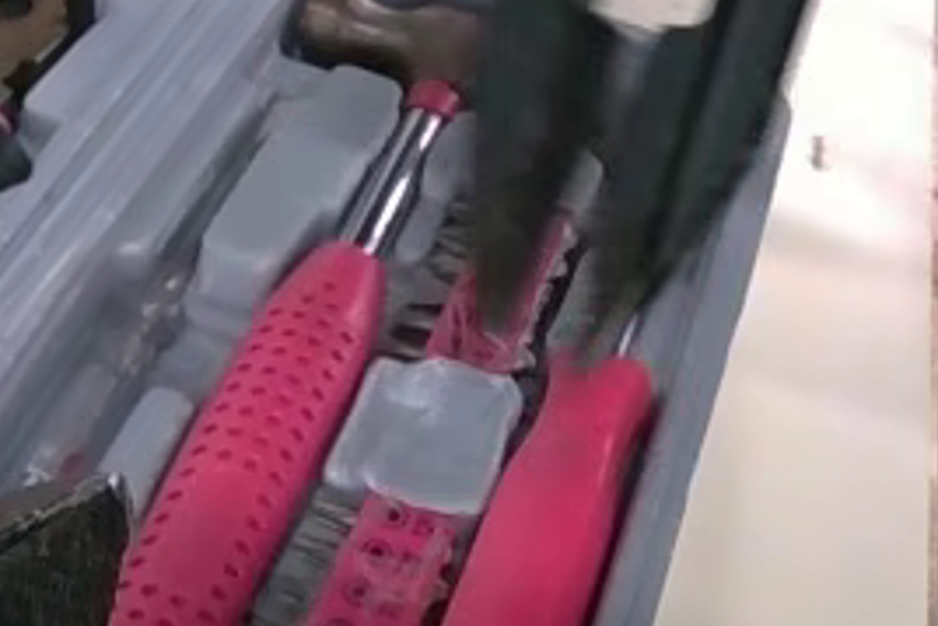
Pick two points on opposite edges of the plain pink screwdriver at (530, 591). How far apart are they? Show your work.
Real span ≈ 2.2 cm
Opposite edges: (465, 568), (593, 614)
Apparent span = √((593 − 465)² + (614 − 568)²) = 136 px
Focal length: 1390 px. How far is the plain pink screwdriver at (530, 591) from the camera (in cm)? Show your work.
Depth = focal length × real span ÷ apparent span = 1390 × 2.2 ÷ 136 = 22.5 cm
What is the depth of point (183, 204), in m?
0.265
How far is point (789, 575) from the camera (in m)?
0.257
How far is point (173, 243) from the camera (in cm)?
26.0
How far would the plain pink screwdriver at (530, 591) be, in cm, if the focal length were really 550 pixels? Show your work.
Depth = focal length × real span ÷ apparent span = 550 × 2.2 ÷ 136 = 8.9 cm
